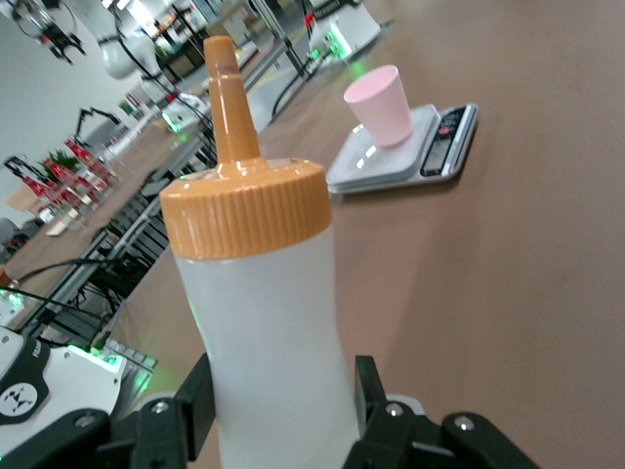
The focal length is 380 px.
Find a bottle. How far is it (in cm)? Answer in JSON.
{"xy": [265, 312], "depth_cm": 10.4}
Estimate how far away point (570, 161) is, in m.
0.382
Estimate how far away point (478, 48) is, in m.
0.655
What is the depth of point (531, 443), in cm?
24.7
